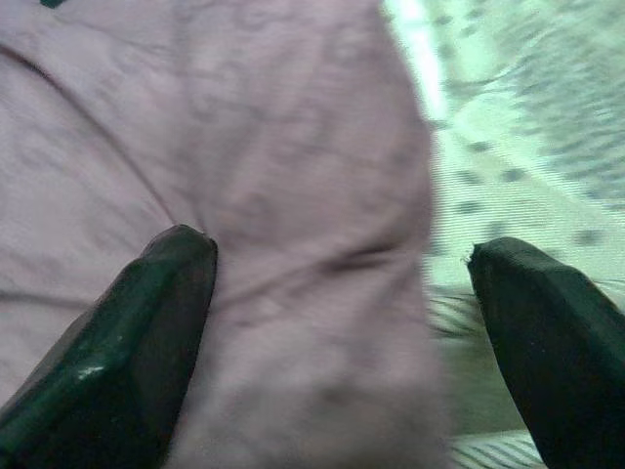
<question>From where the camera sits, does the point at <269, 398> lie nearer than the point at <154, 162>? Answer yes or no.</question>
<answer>yes</answer>
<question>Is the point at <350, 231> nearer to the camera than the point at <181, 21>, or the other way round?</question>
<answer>the point at <350, 231></answer>
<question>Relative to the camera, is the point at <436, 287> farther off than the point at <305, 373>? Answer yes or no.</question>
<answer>yes</answer>
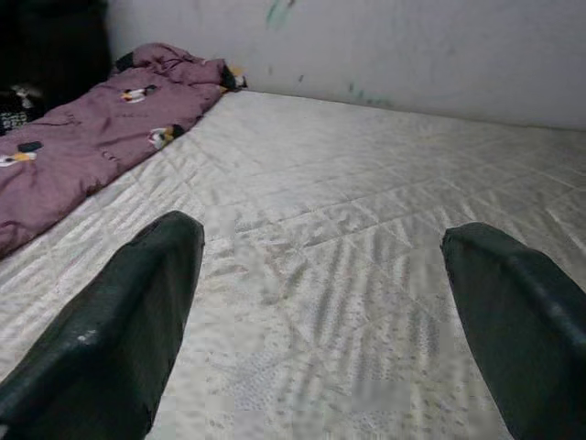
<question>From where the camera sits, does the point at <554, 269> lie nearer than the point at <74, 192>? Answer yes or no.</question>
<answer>yes</answer>
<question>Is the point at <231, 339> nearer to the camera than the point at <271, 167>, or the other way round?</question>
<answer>the point at <231, 339></answer>
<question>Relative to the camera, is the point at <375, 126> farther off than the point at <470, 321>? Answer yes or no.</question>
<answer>yes</answer>
